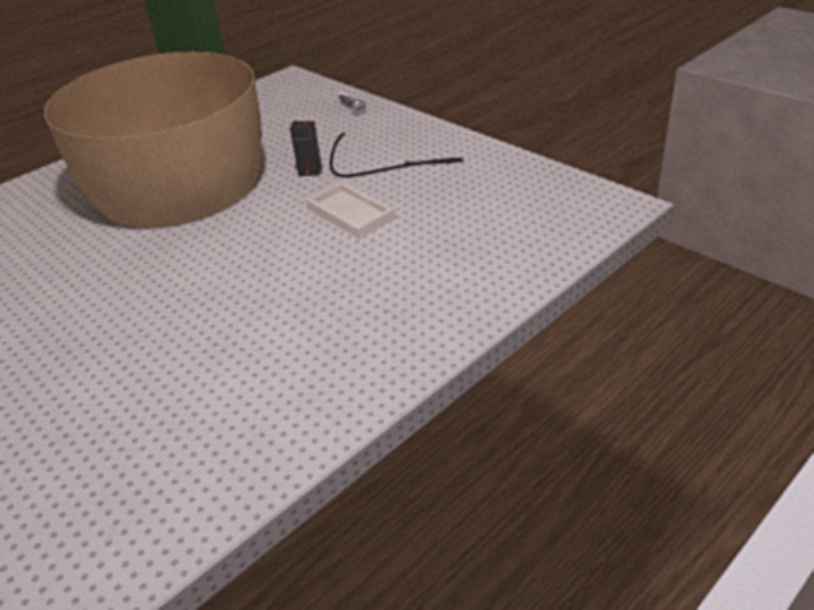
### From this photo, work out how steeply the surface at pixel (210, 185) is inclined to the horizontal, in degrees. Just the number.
79

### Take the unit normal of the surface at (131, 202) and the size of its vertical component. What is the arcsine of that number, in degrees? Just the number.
13

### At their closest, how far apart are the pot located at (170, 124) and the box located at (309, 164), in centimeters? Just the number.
3.2

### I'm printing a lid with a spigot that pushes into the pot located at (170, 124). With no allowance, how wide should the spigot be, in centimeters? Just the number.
21.5

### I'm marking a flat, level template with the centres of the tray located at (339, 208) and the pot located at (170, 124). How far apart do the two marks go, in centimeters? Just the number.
22.1

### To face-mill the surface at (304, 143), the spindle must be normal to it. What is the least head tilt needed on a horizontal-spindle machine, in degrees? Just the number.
0

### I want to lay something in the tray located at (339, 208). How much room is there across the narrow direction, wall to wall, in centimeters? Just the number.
4.0

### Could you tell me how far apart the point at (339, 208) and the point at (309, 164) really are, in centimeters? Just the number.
9.1

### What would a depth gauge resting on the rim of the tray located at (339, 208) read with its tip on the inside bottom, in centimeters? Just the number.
0.8

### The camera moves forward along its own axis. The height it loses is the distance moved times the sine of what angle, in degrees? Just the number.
39

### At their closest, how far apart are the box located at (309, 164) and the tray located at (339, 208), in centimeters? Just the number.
4.7

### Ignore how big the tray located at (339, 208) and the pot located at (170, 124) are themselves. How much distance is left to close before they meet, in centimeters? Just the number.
7.3

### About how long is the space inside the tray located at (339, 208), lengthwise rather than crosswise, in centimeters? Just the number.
7.7

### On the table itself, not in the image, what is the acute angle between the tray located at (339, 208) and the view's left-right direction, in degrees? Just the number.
47

